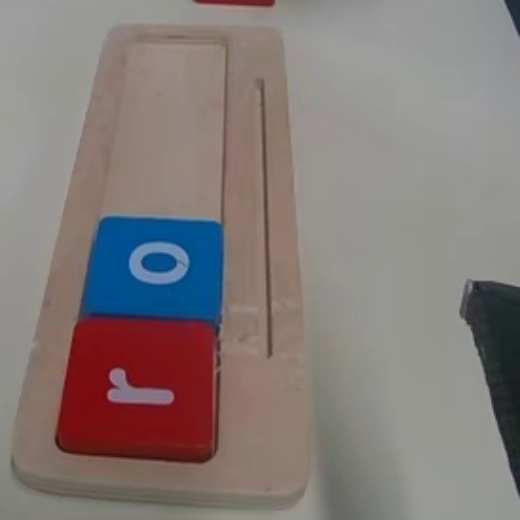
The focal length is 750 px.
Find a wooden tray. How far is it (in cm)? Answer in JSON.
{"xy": [186, 128], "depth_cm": 20.8}
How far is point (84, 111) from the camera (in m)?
0.22
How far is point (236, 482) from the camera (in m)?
0.14
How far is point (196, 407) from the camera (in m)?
0.14
